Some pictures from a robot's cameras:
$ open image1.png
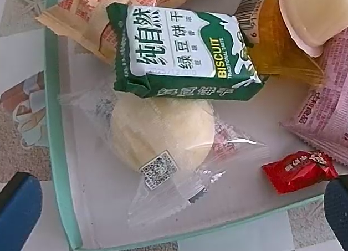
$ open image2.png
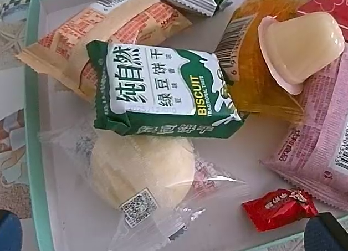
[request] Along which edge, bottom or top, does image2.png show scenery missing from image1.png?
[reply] top
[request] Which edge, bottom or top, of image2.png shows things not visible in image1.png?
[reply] top
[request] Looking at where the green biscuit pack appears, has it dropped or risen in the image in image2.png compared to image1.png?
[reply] dropped
